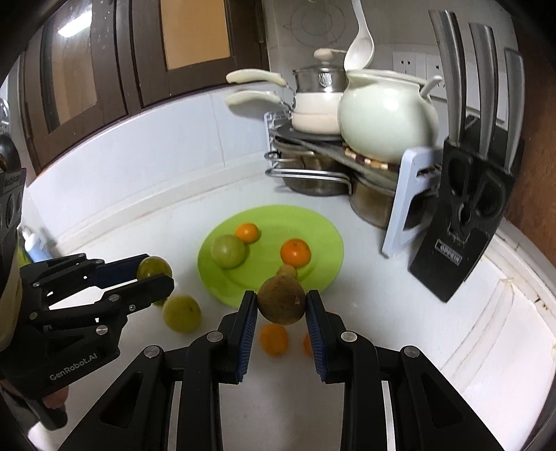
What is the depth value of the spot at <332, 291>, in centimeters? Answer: 27 cm
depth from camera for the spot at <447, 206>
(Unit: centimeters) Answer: 20 cm
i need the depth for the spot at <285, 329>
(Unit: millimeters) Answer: 238 mm
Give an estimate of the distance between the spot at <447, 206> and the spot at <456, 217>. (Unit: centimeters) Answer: 2 cm
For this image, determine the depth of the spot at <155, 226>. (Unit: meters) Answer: 0.43 m
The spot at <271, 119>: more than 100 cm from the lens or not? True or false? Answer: False
